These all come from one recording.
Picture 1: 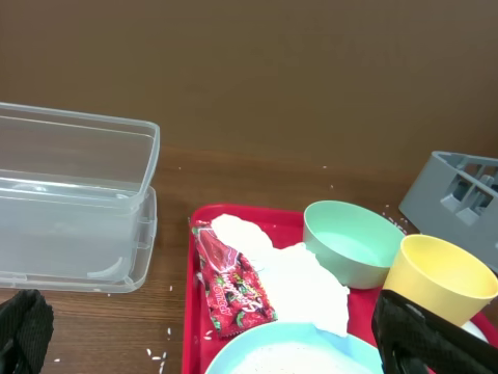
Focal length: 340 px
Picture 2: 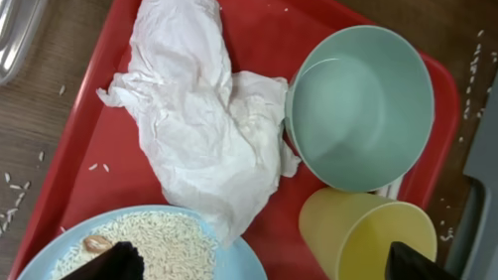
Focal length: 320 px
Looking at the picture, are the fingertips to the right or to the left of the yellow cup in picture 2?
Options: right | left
left
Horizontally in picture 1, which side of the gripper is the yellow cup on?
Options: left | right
right
